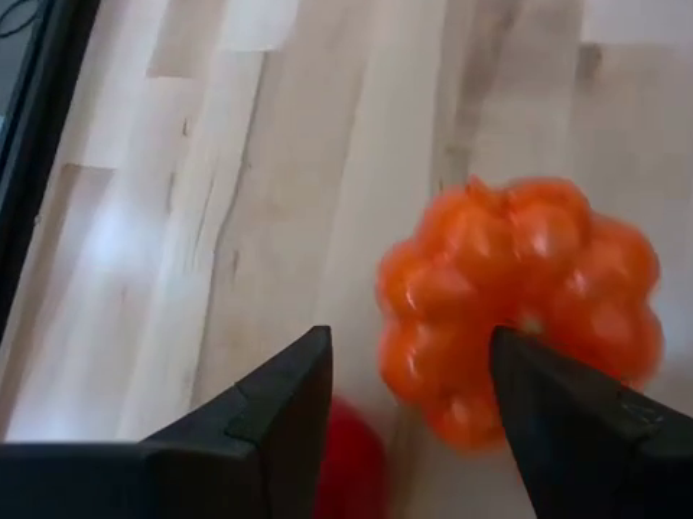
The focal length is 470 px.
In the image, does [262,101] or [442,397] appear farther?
[262,101]

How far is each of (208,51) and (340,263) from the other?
0.458ft

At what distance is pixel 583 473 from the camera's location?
0.066m

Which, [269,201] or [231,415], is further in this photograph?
[269,201]

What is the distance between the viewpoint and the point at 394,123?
0.201 m

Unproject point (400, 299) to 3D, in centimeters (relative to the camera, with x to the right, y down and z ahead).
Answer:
(1.4, 1.0, 12.2)

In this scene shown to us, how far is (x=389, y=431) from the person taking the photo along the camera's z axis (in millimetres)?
178

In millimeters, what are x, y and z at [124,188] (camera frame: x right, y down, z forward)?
(-117, -38, 253)

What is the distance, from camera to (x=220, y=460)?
47 mm

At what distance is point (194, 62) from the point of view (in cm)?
25.0

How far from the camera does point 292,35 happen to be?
23.0cm

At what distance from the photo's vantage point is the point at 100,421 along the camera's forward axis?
230 mm

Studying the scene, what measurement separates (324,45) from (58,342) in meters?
0.203

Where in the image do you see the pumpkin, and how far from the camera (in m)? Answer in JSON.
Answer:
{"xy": [519, 304], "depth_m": 0.113}

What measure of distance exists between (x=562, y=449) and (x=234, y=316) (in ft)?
0.540

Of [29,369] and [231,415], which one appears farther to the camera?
[29,369]

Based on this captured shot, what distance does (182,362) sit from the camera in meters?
0.219

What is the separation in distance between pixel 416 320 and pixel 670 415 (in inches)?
2.51
